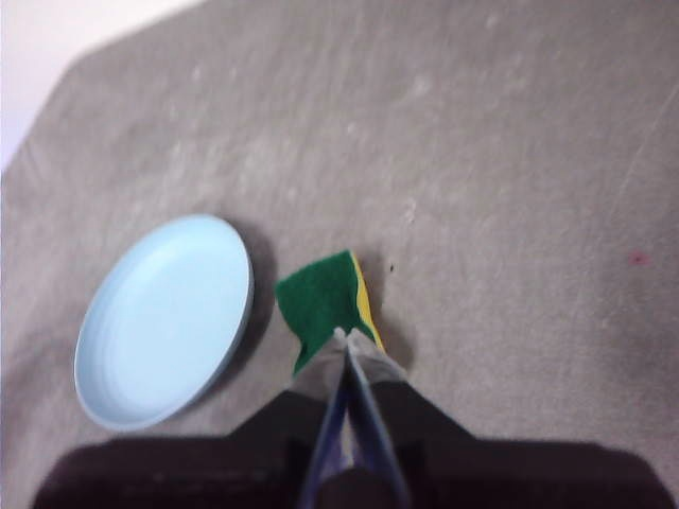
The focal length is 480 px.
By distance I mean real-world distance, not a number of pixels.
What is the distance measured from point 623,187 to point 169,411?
0.360 meters

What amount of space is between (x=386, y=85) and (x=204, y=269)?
252 millimetres

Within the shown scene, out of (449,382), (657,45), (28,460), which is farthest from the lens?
(28,460)

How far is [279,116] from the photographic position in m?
0.526

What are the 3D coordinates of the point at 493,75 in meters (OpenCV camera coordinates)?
(0.123, -0.150, 0.405)

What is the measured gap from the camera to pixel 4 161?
2.841 ft

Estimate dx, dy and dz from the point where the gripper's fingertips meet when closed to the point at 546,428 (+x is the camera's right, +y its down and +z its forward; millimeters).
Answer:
(111, 73, 135)

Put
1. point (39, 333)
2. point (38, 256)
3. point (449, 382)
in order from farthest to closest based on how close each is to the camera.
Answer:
point (38, 256) > point (39, 333) > point (449, 382)

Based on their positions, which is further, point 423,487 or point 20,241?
point 20,241

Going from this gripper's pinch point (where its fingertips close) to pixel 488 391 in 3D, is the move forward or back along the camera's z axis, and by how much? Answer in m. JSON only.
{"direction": "forward", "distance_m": 0.159}

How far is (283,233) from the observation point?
439 millimetres

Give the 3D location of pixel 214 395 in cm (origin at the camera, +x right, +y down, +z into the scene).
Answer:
(-10.9, 11.6, 39.2)

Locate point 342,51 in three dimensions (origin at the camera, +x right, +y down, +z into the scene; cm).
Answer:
(-0.6, -22.1, 52.5)

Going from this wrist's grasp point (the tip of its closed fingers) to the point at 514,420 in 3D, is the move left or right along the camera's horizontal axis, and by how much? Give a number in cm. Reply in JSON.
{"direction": "right", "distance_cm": 9.6}

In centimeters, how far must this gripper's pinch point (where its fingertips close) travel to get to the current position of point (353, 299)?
19.9

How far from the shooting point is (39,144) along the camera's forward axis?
32.27 inches

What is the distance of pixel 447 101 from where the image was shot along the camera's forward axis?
0.418 m

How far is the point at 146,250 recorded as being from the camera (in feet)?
1.624

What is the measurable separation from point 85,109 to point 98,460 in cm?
88.6

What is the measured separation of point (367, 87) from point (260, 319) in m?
0.251

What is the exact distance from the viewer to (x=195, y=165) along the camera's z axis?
22.00 inches

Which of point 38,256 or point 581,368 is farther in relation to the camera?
point 38,256

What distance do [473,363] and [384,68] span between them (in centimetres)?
31.2

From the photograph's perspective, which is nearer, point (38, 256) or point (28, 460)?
point (28, 460)

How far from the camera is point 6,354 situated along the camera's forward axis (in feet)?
1.861

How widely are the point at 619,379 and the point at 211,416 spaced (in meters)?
0.290

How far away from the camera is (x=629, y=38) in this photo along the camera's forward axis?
1.176 ft
